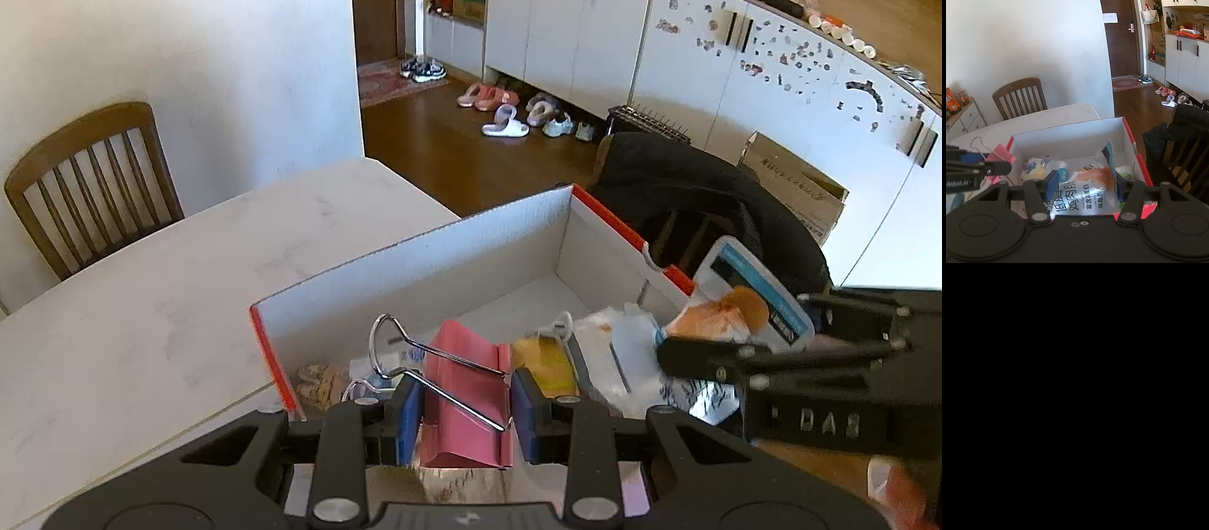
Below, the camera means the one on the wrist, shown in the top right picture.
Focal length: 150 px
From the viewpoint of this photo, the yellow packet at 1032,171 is 312 mm away.
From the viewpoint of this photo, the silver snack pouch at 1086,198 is 129 mm away.
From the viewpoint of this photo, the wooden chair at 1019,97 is 1272 mm away.
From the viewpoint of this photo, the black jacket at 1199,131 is 392 mm away.
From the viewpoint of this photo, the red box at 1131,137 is 276 mm away.
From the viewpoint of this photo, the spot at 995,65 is 1065 mm away.
